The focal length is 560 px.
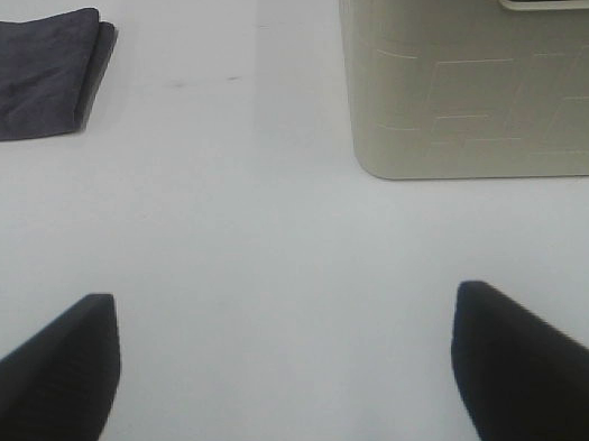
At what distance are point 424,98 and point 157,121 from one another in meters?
0.248

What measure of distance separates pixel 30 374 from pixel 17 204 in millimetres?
408

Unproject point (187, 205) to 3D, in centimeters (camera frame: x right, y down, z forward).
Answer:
(-8.5, -1.2, 44.3)

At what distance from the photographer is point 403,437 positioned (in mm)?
340

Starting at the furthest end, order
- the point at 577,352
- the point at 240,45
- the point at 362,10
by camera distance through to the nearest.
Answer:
the point at 240,45, the point at 362,10, the point at 577,352

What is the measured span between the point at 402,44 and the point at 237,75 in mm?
237

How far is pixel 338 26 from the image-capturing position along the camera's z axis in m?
0.573

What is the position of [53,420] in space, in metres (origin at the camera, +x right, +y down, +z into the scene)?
(-0.038, 0.031, 0.090)

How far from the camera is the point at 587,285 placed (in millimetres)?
393

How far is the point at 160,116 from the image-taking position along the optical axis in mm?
503

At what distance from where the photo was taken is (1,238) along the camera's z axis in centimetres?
43.0

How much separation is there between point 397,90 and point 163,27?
1.065 feet

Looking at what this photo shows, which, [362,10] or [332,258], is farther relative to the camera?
[332,258]

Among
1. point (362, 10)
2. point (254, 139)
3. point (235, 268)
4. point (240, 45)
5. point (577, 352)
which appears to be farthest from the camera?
point (240, 45)

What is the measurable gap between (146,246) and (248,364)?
122mm

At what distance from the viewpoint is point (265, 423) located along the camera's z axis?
346 mm

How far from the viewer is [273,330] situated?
14.95 inches

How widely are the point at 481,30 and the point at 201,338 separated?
25.8cm

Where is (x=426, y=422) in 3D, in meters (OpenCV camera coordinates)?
(0.078, 0.118, 0.344)

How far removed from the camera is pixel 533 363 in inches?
3.56

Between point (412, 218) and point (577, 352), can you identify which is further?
point (412, 218)

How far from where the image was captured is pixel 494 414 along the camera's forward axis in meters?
0.106

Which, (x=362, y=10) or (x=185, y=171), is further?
(x=185, y=171)
